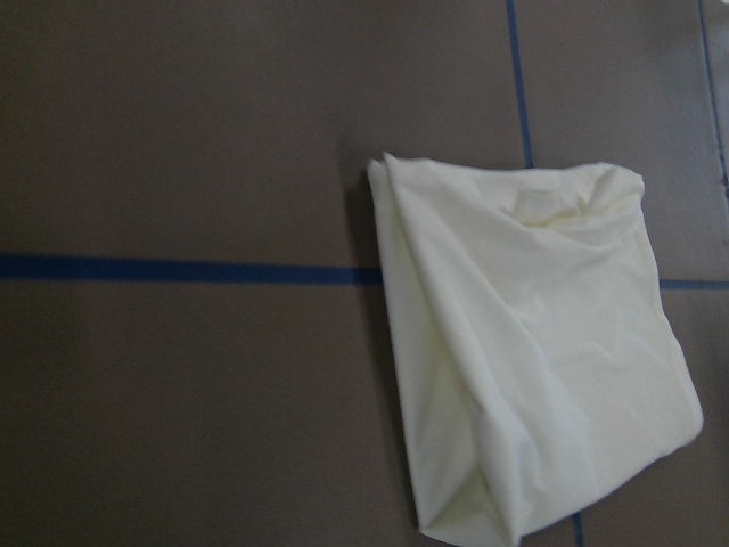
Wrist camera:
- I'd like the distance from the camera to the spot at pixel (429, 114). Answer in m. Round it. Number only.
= 0.35
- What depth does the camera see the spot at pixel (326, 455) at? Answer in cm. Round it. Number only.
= 28
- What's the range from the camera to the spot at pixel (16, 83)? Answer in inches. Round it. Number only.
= 8
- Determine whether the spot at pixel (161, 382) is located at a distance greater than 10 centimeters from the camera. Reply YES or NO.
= YES
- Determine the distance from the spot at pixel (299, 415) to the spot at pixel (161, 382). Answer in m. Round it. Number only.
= 0.07
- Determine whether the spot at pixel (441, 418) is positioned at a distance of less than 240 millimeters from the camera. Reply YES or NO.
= NO
